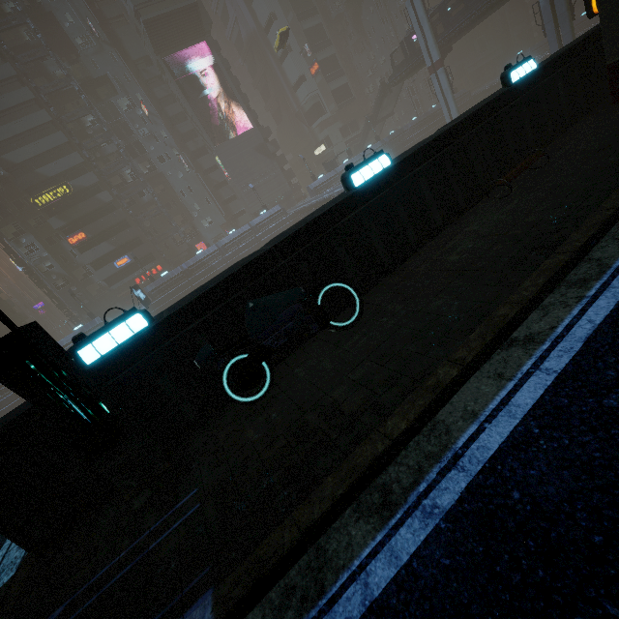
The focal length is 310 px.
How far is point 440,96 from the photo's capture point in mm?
44438

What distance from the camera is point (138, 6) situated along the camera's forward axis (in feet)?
147

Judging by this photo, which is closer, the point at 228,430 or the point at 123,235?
the point at 228,430

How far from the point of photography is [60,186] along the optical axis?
44.1 metres

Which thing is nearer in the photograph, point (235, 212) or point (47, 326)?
point (235, 212)

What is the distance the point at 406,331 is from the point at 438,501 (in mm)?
2667

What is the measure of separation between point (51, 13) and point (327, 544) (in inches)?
2809

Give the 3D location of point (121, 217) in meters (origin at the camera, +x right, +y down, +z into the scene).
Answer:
(-29.06, -14.27, 47.81)

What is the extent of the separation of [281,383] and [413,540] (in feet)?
11.2

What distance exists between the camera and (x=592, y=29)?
10.6 meters

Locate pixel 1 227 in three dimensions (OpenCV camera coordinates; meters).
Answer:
(-43.05, -11.42, 43.25)

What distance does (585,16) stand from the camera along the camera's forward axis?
5697cm

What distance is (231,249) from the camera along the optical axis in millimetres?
46438

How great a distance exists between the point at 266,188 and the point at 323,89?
97.2ft

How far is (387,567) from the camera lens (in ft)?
7.78

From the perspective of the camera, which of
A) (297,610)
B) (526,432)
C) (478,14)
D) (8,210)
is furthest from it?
(8,210)

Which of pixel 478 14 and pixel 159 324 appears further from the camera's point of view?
pixel 478 14

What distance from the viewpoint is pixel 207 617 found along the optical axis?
2732 mm

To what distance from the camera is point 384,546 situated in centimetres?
250

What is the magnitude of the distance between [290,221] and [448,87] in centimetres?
2860

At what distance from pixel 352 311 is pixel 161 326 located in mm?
3459

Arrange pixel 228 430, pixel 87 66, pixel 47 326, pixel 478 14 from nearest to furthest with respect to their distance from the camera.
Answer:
pixel 228 430, pixel 478 14, pixel 87 66, pixel 47 326

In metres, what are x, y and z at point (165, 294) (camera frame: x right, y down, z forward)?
(-19.94, -2.08, 42.97)
